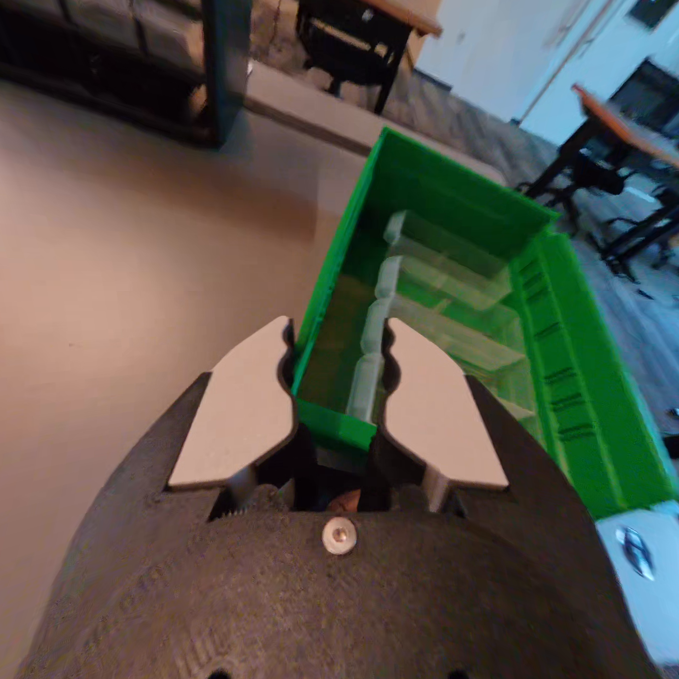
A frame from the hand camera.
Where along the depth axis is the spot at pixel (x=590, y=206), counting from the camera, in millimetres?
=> Approximately 3064 millimetres
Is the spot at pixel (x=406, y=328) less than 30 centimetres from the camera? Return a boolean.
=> True
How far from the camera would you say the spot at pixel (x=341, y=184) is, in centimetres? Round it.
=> Approximately 40 centimetres
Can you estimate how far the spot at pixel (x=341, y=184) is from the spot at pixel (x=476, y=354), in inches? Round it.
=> Approximately 11 inches
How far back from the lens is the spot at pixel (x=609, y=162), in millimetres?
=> Approximately 1913 millimetres
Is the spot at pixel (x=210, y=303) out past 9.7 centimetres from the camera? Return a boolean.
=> True
